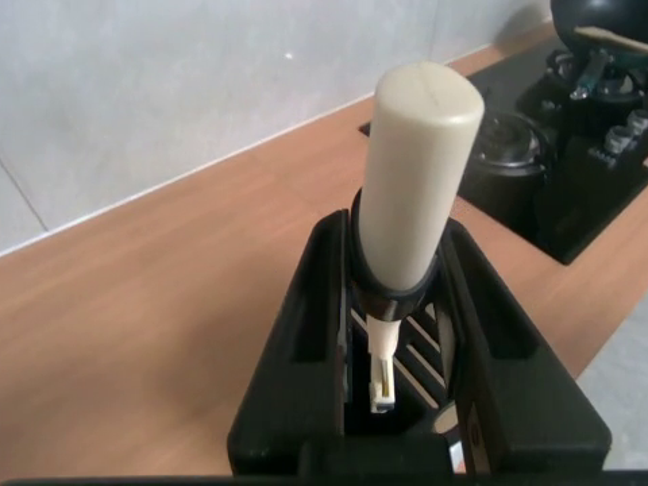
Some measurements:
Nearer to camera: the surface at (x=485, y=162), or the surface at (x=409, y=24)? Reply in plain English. The surface at (x=485, y=162) is the nearer one.
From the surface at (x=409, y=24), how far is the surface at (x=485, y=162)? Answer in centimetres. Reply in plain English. 33.0 cm or so.
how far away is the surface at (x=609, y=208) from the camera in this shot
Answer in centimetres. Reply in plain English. The depth is 64.4 cm.
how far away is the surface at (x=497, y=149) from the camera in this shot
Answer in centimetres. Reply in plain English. It's roughly 74.4 cm from the lens.
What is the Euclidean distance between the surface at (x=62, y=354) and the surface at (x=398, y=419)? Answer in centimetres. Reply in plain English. Just about 40.4 cm.
